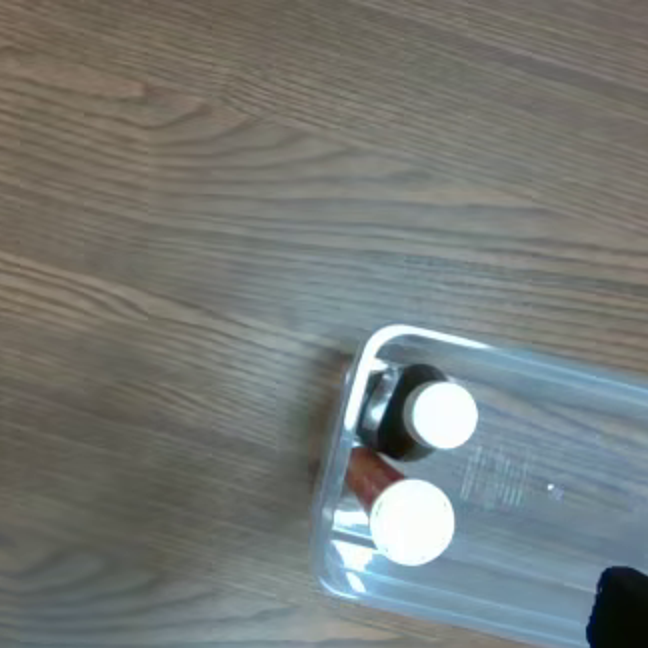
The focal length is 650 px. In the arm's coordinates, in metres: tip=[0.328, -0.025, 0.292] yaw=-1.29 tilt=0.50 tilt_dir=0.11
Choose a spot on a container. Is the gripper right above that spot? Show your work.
Container: pixel (617, 471)
Spot straight below the gripper: (231, 436)
Error right in the picture ~ 0.246 m
Error up in the picture ~ -0.020 m
Picture right, in the arm's axes = (cos(yaw), sin(yaw)) = (cos(-1.29), sin(-1.29)) = (0.277, -0.961)
Picture up, in the arm's axes = (-sin(yaw), cos(yaw)) = (0.961, 0.277)
Move = error right * picture right + error up * picture up = 0.246 * (0.277, -0.961) + (-0.020) * (0.961, 0.277) = (0.049, -0.242) m
Target = tip + move = (0.328, -0.025) + (0.049, -0.242) = (0.377, -0.267) m
Distance to move = sqrt(0.049**2 + (-0.242)**2) = 0.247 m
Lined up (within 0.02 m)? 0.247 >= 0.02, so no
